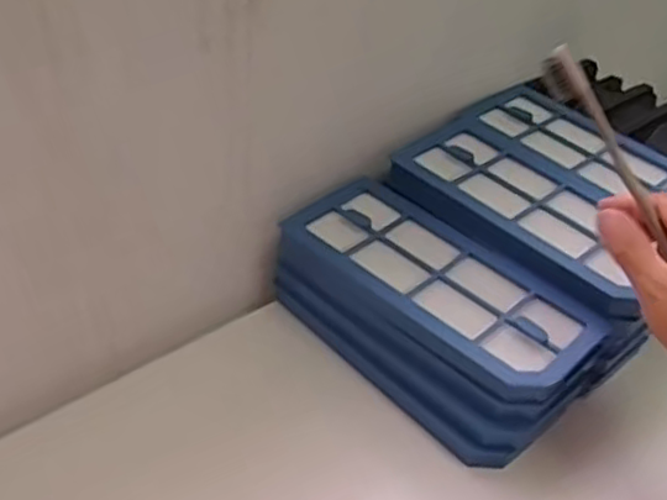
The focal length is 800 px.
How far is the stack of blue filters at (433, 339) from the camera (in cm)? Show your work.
Edges: (283, 221), (586, 393)
True span ≈ 23.6 cm
Span in pixels = √((586 - 283)² + (393 - 221)²) = 348 px
Depth = focal length × true span / span in pixels = 800 × 23.6 / 348 = 54.3 cm
